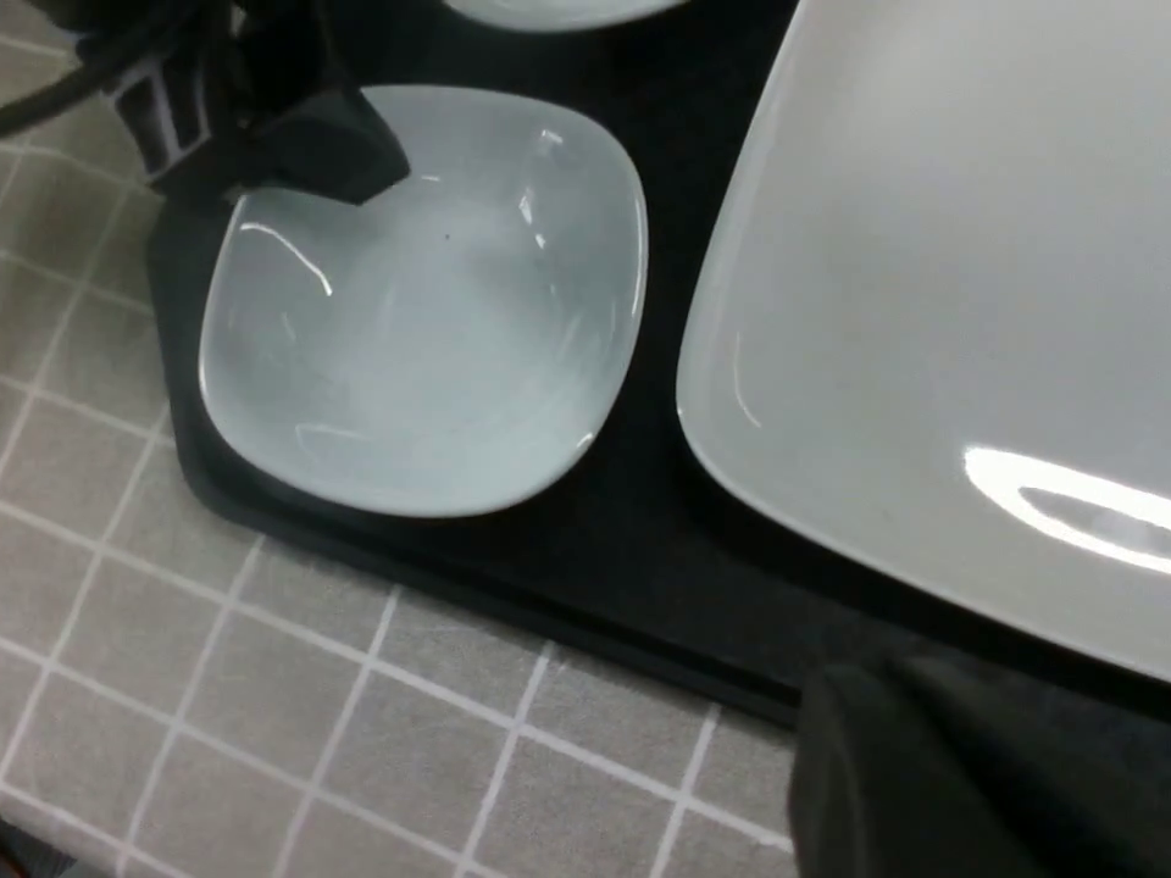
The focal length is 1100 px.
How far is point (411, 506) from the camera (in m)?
0.30
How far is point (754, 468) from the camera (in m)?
0.29
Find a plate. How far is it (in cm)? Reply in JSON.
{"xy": [421, 324], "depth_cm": 33.2}
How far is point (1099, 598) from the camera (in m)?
0.27
